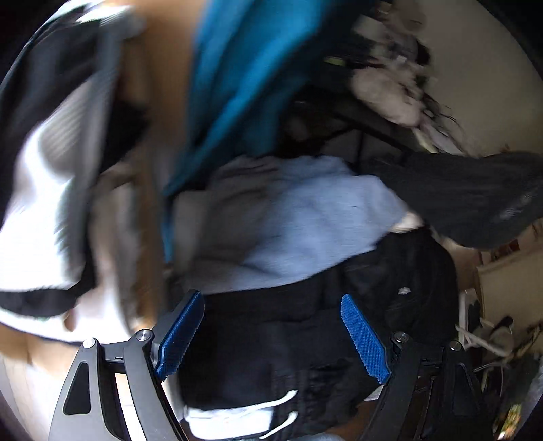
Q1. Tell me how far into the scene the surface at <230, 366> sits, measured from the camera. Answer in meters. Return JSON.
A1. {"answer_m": 0.269}

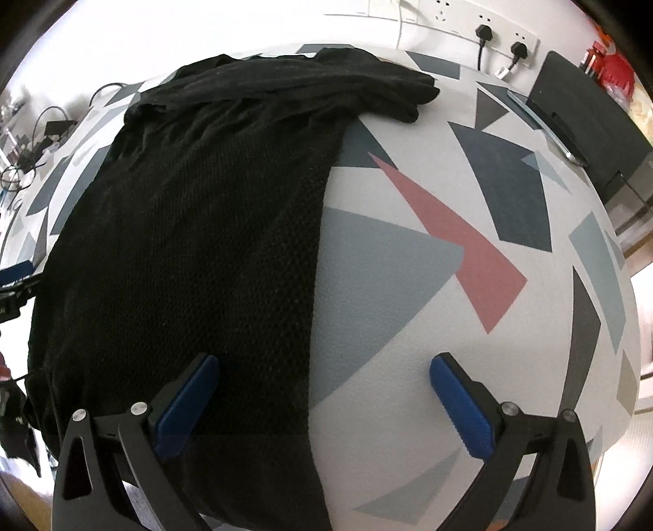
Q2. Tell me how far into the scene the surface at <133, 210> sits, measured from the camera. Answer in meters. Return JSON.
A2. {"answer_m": 0.146}

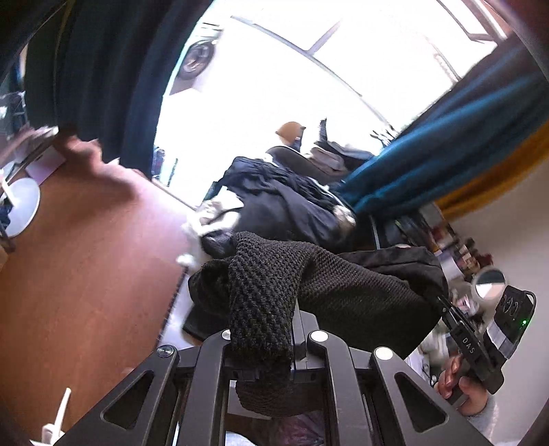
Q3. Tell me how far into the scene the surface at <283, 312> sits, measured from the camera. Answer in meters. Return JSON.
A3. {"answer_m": 0.078}

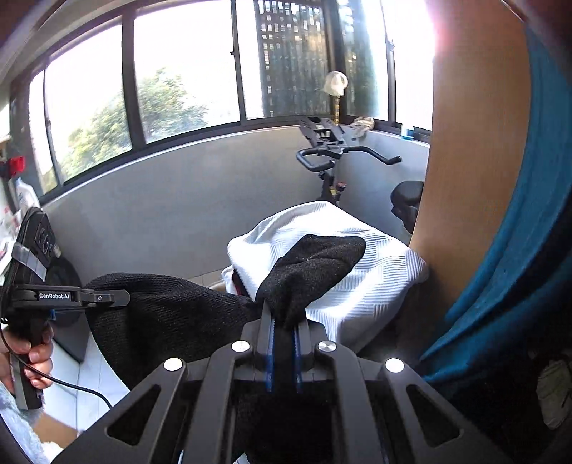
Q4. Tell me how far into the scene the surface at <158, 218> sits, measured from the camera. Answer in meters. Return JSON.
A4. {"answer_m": 1.297}

